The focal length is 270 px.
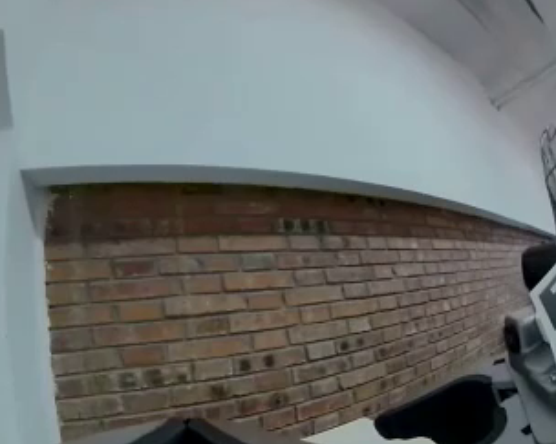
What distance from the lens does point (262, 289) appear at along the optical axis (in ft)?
2.594

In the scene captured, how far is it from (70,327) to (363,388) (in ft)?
3.068

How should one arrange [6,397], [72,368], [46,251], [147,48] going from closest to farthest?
[6,397] < [72,368] < [46,251] < [147,48]

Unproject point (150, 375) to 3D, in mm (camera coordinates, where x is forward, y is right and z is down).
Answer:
(545, -292, 370)

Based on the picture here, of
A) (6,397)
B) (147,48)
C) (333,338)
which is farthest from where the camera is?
(333,338)

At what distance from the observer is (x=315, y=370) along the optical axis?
792 mm

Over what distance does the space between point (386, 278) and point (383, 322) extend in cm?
17.0

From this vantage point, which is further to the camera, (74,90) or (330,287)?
(330,287)

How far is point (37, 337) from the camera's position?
407mm

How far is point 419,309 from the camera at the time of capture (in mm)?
1146

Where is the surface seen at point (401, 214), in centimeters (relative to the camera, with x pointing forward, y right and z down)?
(127.5, 54.4, -4.4)

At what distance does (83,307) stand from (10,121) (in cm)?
46.4

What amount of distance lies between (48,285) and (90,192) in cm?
27.8

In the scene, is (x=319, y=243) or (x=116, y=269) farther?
(x=319, y=243)

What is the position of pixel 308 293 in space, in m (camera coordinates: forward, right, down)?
(0.870, 0.100, 0.218)

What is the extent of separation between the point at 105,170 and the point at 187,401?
0.610 meters

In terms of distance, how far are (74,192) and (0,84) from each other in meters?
0.328

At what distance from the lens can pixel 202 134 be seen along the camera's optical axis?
0.689 metres

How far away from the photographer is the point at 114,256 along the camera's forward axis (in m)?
0.606

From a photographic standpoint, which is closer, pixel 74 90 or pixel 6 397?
pixel 6 397

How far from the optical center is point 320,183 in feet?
3.010

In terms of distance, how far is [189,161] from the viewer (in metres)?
0.643

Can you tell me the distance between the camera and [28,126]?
464mm
